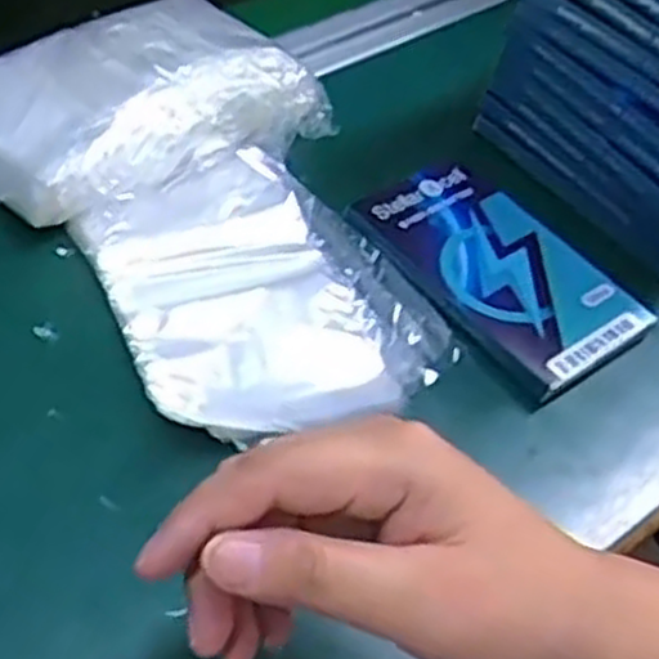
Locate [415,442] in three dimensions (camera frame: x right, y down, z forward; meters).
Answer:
(0.022, 0.031, 0.280)

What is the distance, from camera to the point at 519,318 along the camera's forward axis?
48.0cm

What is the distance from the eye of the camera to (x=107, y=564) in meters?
0.372

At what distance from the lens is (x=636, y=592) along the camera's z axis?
31.0cm

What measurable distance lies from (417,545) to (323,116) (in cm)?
30.9

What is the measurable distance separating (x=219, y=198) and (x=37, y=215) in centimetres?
9.2

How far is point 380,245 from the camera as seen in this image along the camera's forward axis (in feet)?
1.628

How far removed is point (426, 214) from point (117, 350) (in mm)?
178

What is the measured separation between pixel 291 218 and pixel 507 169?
0.143 metres

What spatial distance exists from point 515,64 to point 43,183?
0.852 ft

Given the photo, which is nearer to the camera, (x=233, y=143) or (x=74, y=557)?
(x=74, y=557)

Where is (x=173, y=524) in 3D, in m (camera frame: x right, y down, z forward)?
(-0.044, 0.054, 0.276)

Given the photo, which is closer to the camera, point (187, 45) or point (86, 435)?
point (86, 435)

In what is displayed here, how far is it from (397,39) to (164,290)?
27.4 centimetres

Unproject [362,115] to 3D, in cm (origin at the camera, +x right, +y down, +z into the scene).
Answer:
(1.8, -12.9, 60.8)

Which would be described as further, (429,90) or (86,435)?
(429,90)

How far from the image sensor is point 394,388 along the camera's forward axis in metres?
0.446

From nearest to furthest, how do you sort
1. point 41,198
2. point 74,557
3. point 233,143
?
point 74,557, point 41,198, point 233,143

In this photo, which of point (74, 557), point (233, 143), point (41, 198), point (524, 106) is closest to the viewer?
point (74, 557)

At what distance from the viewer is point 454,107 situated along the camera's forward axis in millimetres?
585

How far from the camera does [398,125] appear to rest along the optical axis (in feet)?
1.997

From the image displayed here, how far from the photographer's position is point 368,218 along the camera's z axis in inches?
19.96

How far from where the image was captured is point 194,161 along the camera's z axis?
0.497m
